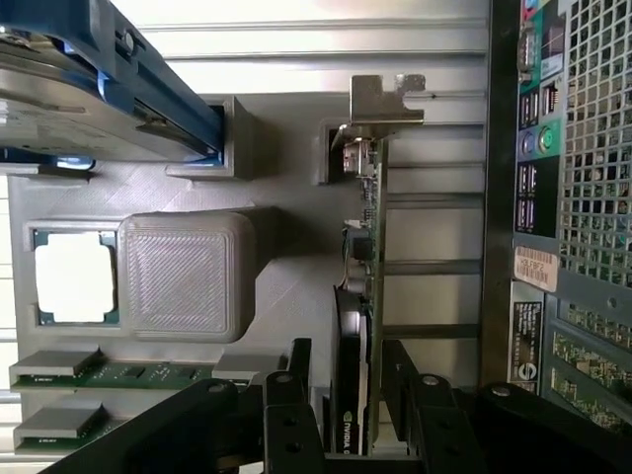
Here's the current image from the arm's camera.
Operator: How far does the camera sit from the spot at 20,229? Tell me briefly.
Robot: Maybe 0.223 m.
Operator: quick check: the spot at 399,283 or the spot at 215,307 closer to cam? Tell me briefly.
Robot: Should be the spot at 215,307.
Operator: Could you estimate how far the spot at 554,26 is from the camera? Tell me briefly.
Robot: That's 0.170 m.
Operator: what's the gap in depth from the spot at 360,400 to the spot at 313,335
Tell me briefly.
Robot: 0.076 m farther.
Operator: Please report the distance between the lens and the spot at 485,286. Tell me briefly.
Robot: It's 0.215 m away.
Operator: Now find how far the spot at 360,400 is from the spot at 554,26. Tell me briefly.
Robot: That's roughly 0.182 m.
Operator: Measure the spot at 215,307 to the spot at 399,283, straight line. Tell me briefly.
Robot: Around 0.165 m.
